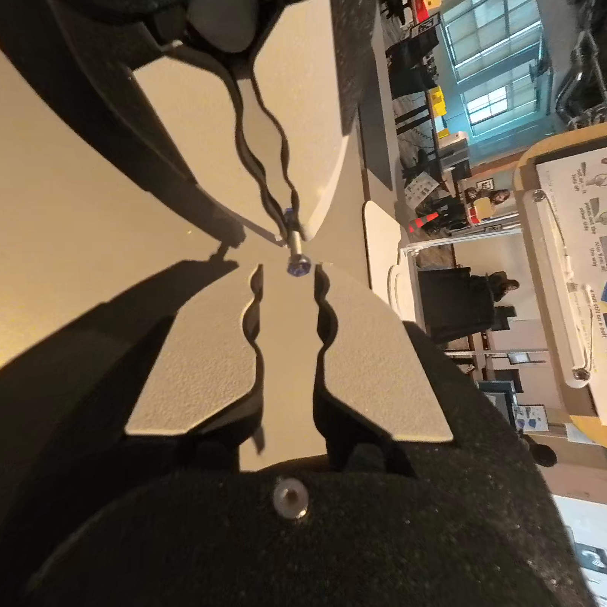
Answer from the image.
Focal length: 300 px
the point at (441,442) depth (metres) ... 0.06
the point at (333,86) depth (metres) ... 0.10
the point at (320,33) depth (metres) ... 0.09
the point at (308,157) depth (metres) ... 0.12
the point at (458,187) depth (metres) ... 4.80
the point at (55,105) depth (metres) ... 0.11
